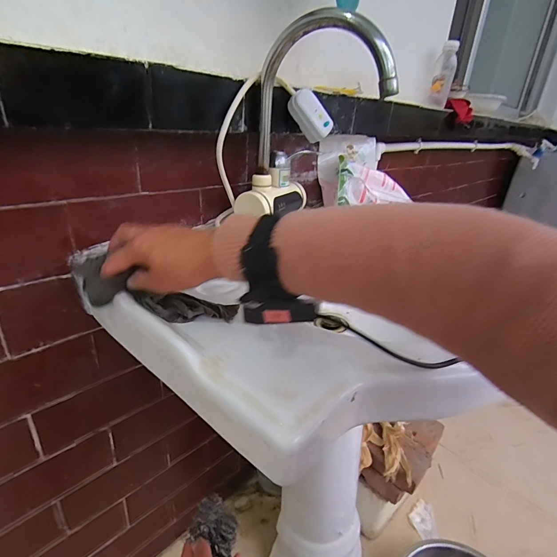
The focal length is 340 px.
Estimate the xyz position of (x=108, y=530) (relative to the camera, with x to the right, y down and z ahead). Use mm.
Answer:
(-347, 515, 700)

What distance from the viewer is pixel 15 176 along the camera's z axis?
0.39 meters

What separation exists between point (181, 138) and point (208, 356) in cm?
35.2

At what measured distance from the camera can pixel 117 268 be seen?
14.43 inches

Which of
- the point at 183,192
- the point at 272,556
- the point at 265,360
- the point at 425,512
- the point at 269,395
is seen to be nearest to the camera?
the point at 269,395

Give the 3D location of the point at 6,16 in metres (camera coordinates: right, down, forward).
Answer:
(-0.285, -0.275, 0.359)

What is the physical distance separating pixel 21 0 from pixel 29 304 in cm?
34.6

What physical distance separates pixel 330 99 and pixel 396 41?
82.4cm

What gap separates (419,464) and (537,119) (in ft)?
7.37

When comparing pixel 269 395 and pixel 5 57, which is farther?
pixel 5 57

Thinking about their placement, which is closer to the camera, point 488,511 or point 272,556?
point 272,556

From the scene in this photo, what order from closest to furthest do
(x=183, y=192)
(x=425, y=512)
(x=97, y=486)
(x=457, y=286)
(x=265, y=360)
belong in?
(x=457, y=286) → (x=265, y=360) → (x=183, y=192) → (x=97, y=486) → (x=425, y=512)

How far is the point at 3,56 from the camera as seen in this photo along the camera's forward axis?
316 millimetres

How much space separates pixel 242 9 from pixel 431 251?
549 millimetres

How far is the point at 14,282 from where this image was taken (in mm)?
430

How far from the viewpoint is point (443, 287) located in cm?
20.3

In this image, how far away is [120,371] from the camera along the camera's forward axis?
22.45 inches

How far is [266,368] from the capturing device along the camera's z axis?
0.992 ft

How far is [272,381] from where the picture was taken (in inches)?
11.37

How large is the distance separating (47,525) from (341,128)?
0.90 metres

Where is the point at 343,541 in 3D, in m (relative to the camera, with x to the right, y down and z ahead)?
(0.141, 0.569, 0.740)

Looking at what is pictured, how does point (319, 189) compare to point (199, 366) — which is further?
point (319, 189)

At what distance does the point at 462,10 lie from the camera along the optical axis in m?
1.33
